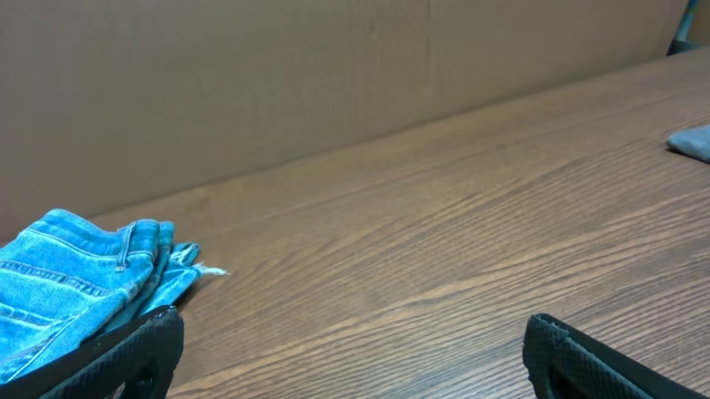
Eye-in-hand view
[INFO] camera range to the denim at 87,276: 13.5 inches
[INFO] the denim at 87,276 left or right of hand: left
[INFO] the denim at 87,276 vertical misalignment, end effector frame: down by 5.7 inches
